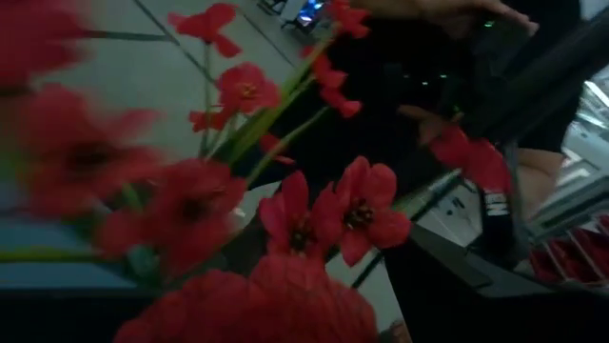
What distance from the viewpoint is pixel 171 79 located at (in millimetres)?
1951

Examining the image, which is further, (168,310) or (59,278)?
(59,278)

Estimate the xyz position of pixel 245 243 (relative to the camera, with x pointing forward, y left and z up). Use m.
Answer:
(0.078, 0.016, -0.017)

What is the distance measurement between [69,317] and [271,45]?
3.69 meters

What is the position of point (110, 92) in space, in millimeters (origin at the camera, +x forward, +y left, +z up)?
(1583, 1015, 422)

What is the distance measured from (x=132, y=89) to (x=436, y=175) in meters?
1.87

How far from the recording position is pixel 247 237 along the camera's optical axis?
8.2 cm

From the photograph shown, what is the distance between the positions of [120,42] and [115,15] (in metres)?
0.26

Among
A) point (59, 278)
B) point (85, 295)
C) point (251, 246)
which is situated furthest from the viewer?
point (59, 278)

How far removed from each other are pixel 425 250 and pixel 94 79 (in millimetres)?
1934

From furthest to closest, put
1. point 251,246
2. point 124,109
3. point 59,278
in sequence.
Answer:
point 124,109
point 59,278
point 251,246

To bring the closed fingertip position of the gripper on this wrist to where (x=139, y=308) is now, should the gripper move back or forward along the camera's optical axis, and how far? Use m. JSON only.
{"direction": "back", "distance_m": 0.075}

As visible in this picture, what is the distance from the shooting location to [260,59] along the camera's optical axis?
3011 mm

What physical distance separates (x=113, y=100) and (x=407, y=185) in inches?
69.13

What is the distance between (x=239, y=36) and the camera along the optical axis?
3.00m

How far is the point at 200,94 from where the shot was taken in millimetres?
2047

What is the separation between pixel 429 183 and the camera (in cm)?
22.2

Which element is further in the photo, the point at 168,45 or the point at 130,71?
the point at 168,45

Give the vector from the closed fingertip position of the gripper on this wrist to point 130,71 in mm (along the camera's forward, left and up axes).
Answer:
(1649, 1021, 608)

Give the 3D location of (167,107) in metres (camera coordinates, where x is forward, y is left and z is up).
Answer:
(1.786, 0.807, 0.391)

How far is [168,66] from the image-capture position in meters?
2.01

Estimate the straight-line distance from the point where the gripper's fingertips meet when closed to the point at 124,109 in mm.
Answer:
1779

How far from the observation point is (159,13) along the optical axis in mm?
2301

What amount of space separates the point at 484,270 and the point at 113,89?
192.2cm

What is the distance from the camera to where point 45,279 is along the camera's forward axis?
0.33 metres

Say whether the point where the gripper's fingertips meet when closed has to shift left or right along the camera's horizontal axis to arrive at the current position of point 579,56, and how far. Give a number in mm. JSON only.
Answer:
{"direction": "right", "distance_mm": 150}
